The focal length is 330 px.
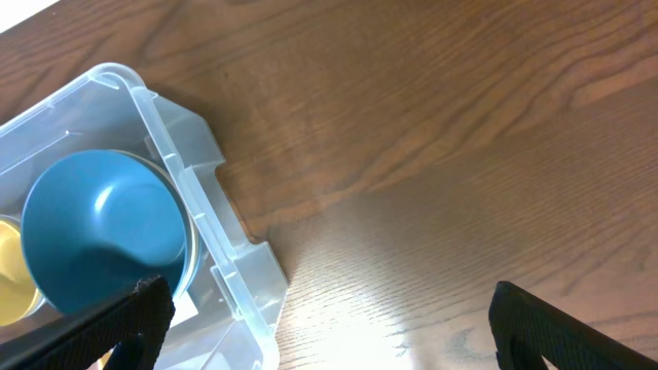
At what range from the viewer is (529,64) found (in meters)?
0.337

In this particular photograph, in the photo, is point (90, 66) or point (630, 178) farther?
point (90, 66)

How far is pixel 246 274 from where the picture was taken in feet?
0.914

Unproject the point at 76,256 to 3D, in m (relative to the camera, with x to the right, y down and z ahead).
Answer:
(-0.258, 0.075, 0.341)

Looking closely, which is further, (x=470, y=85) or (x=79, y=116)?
(x=470, y=85)

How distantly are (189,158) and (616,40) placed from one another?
42.1 cm

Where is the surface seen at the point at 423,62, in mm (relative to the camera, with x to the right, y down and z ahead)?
(102, -128, 350)

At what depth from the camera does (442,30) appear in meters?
0.345

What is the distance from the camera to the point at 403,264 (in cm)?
36.9

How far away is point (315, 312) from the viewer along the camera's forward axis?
1.265 feet

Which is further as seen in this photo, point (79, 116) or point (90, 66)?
point (90, 66)

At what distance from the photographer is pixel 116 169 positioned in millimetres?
330

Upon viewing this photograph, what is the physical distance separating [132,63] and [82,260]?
22.9 centimetres

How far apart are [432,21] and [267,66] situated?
0.182 m

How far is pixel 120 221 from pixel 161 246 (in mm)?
52

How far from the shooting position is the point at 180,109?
0.323 metres

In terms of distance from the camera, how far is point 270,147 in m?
0.378

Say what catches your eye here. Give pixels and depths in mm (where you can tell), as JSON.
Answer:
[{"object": "container", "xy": [195, 154]}, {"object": "blue bowl", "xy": [103, 226], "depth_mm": 361}]
